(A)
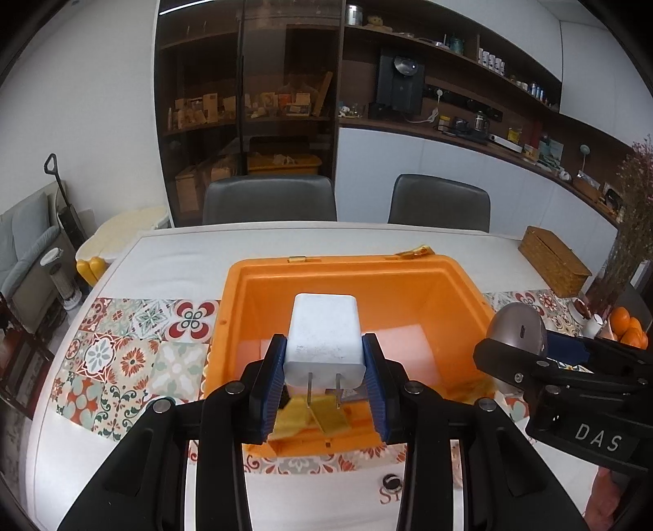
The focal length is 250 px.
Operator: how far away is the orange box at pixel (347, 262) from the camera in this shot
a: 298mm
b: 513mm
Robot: a: 298mm
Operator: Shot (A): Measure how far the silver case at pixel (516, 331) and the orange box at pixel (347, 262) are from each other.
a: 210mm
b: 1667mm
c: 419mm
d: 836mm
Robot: a: 210mm
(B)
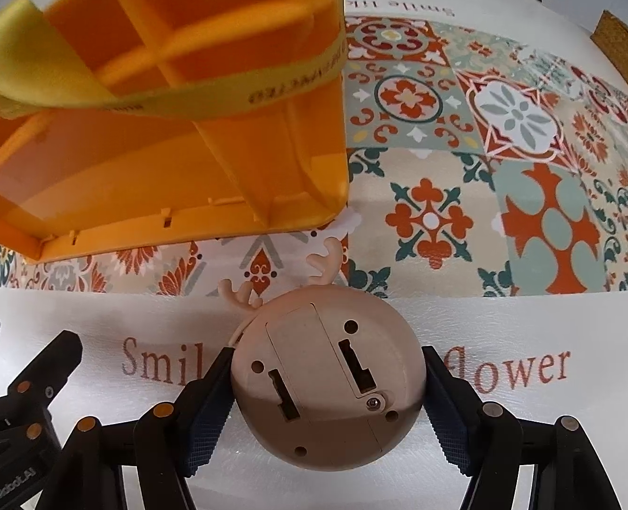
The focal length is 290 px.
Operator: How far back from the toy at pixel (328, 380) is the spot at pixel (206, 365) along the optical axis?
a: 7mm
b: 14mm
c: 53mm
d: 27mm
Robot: c: 53mm
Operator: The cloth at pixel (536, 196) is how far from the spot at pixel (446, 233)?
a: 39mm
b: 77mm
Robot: b: 77mm
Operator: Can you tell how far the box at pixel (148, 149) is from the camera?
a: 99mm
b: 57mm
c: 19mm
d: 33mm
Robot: a: 99mm
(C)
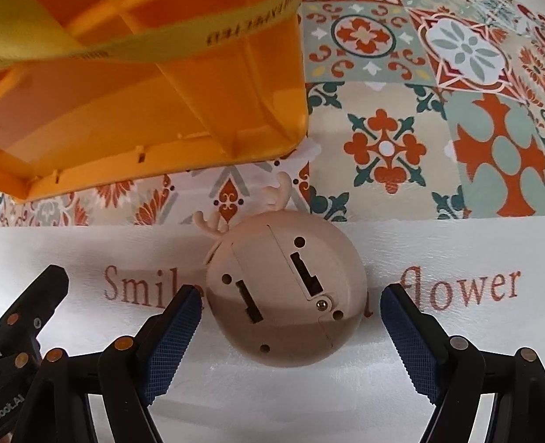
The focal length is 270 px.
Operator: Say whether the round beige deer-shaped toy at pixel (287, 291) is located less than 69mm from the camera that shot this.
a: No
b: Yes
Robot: a: No
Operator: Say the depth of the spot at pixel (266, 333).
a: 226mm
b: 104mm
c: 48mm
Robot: b: 104mm
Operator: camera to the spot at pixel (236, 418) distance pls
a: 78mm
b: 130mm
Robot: b: 130mm
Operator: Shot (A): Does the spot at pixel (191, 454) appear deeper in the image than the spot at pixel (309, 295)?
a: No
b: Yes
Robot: b: Yes
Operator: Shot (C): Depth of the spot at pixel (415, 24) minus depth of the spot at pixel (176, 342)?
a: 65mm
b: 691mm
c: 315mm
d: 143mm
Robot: a: 65mm
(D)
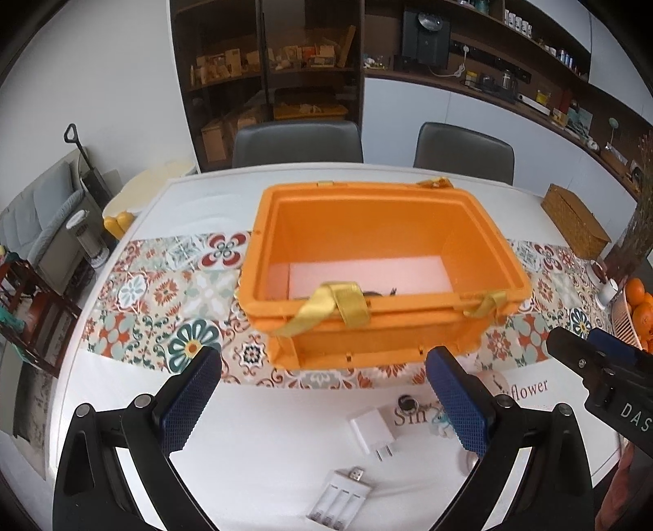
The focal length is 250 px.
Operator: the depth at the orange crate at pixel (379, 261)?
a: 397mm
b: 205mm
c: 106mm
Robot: a: 397mm
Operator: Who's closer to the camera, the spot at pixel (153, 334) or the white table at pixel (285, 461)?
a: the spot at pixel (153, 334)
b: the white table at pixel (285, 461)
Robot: b: the white table at pixel (285, 461)
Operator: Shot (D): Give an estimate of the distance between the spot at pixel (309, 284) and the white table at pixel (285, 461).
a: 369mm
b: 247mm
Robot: b: 247mm
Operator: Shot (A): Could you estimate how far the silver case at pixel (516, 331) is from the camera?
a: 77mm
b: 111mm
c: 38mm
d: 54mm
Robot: b: 111mm
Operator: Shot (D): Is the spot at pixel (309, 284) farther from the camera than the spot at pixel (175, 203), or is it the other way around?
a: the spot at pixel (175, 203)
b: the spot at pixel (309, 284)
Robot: a: the spot at pixel (175, 203)
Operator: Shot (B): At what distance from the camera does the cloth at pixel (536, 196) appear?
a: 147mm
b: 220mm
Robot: a: 147mm
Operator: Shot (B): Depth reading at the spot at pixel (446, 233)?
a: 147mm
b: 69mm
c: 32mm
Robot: a: 147mm
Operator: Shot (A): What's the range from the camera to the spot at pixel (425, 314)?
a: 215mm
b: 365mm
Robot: b: 365mm
